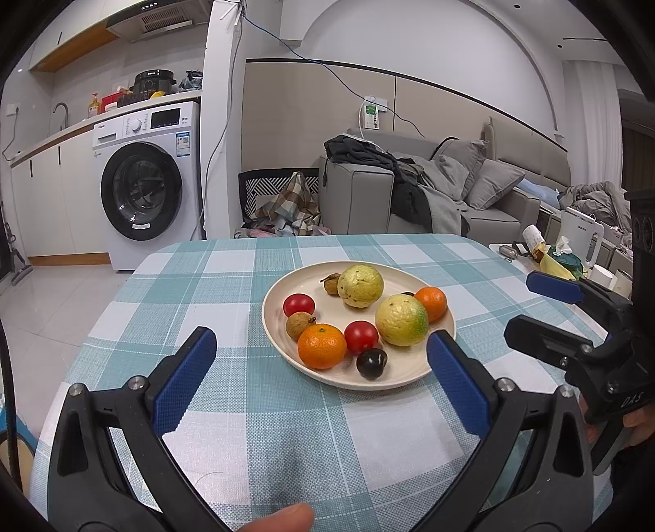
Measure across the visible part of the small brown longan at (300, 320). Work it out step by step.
Physical size ≈ 2.7 cm
Edges: (287, 334), (308, 313)
Size in pixels = √((308 − 287)² + (334 − 313)²) = 30 px
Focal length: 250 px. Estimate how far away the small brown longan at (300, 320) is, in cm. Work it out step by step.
Depth = focal length × physical size ÷ size in pixels = 250 × 2.7 ÷ 30 = 22.5 cm
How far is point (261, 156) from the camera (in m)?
1.509
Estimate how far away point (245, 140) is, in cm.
144.3
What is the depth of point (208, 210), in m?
1.097
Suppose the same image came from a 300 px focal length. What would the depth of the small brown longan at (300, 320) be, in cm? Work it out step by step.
Depth = focal length × physical size ÷ size in pixels = 300 × 2.7 ÷ 30 = 27.0 cm
